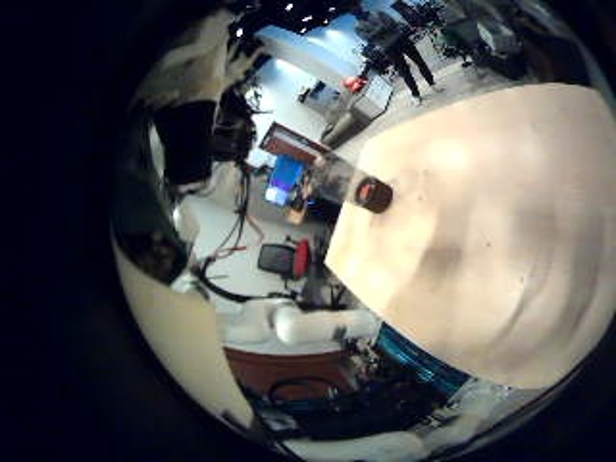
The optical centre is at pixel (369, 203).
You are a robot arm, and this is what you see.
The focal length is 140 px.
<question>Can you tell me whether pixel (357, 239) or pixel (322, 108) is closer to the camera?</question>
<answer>pixel (357, 239)</answer>
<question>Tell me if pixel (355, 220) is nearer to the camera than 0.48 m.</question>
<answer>no</answer>
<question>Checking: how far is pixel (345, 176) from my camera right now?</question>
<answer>approx. 0.41 m</answer>
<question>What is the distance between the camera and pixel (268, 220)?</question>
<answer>approx. 2.28 m</answer>
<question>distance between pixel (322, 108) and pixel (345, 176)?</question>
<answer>approx. 4.73 m</answer>
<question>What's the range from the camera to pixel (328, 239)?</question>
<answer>approx. 2.47 m</answer>
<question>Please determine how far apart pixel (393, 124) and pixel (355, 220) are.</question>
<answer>approx. 2.08 m</answer>
